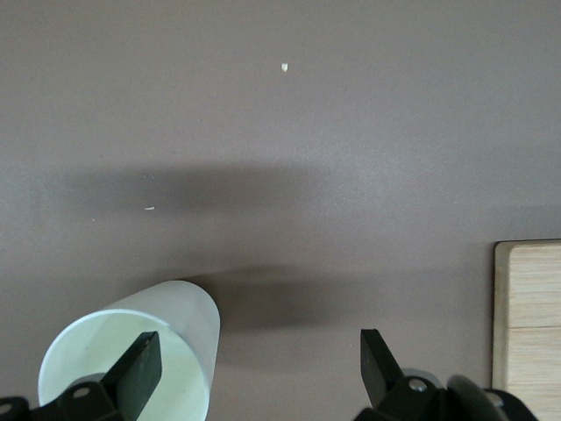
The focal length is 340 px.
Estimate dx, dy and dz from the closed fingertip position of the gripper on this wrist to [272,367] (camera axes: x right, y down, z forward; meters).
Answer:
(0.004, 0.046, 0.067)

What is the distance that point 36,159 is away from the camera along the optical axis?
8.71 inches

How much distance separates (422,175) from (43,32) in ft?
0.856

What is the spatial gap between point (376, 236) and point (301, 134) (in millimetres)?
83

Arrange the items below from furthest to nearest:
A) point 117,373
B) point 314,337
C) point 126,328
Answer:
point 314,337 > point 126,328 > point 117,373

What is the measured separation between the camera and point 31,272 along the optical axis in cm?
22.7

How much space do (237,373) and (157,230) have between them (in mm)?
112

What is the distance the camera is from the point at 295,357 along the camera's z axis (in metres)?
0.230

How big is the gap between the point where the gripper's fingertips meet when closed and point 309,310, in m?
0.071

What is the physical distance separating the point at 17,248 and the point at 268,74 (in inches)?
8.01

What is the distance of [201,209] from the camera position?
223 mm

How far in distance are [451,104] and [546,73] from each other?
63 millimetres

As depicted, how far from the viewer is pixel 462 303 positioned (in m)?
0.227

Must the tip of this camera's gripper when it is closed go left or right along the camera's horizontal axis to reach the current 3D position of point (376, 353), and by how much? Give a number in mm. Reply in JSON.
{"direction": "right", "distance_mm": 45}

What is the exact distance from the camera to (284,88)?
0.711 feet

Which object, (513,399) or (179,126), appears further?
(179,126)

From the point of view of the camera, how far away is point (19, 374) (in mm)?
233

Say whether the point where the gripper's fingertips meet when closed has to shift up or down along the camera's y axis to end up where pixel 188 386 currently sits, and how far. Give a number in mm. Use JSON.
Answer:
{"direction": "down", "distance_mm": 38}

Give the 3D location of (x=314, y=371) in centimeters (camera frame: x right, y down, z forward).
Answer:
(2.2, 10.9, 23.1)

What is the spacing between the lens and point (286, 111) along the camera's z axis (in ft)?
0.715

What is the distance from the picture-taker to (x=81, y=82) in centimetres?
21.7

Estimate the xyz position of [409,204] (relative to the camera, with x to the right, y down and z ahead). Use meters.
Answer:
(0.083, -0.005, 0.222)

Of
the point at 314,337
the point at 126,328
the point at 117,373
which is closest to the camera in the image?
the point at 117,373

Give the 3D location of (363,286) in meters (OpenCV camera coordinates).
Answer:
(0.054, 0.050, 0.226)

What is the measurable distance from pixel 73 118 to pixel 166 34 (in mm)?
82

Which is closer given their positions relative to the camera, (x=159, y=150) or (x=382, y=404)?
(x=382, y=404)
